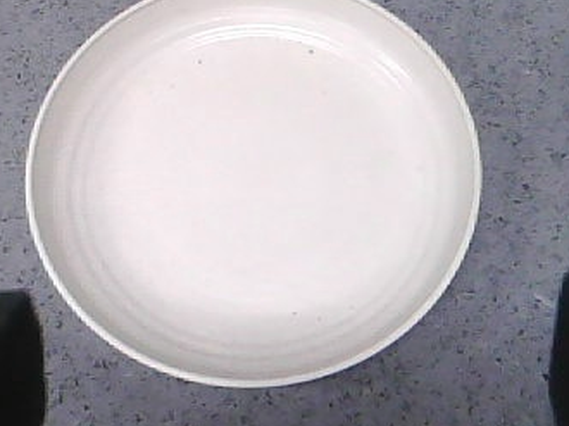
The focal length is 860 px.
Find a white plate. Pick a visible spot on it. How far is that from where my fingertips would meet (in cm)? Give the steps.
Where the fingertips would meet: pixel (298, 339), depth ≈ 12.0 cm
White plate: pixel (252, 185), depth ≈ 38.4 cm
Ahead = object depth − fingertip depth = 38.4 − 12.0 = 26.4 cm
Right of the fingertips ≈ -2.0 cm
Down from the fingertips ≈ -0.3 cm
Straight-line distance = √(ahead² + right² + down²) = √(26.4² + (-2.0)² + (-0.3)²) = 26.5 cm
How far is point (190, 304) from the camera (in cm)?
35.7
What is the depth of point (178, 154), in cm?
39.0
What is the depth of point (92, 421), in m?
0.34
